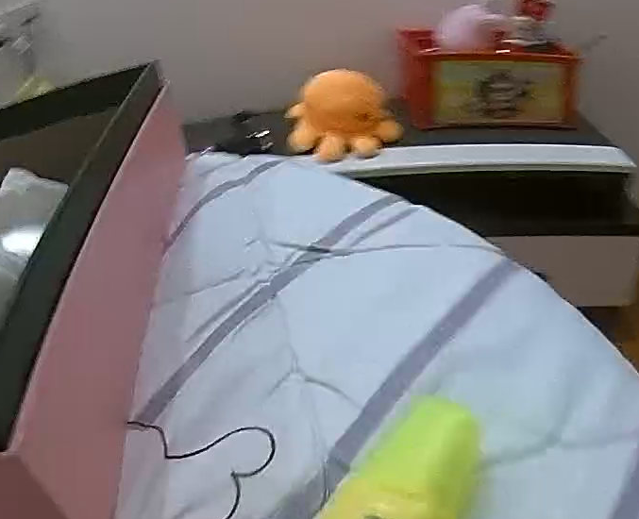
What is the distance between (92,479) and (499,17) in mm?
1134

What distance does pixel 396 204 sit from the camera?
236mm

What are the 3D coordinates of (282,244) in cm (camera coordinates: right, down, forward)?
(-1.3, -0.6, 21.5)

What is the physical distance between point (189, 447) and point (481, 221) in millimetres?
950

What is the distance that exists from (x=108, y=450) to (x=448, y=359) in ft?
0.312

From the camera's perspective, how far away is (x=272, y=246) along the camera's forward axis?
0.216 m

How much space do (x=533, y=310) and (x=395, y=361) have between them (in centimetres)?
5.1

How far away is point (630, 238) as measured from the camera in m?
1.024

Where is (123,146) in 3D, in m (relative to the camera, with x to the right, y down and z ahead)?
(-0.069, -0.044, 0.201)

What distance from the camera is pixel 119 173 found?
19.0 cm

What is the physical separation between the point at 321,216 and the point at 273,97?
110.4cm

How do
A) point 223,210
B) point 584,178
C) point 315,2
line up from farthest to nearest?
point 315,2 → point 584,178 → point 223,210

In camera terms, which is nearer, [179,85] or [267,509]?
[267,509]

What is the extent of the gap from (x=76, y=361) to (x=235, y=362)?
0.050 m

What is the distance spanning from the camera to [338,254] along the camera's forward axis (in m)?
0.206

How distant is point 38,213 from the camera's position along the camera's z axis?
0.574 ft

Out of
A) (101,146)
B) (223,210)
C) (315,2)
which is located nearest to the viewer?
(101,146)

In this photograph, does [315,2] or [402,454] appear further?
[315,2]

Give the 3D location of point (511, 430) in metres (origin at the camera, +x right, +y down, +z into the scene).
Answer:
(0.048, 0.041, 0.136)

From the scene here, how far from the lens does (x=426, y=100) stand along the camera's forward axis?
3.547 ft

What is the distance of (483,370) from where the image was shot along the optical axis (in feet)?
0.504

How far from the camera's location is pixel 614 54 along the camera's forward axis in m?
1.212

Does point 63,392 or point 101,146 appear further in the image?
point 101,146
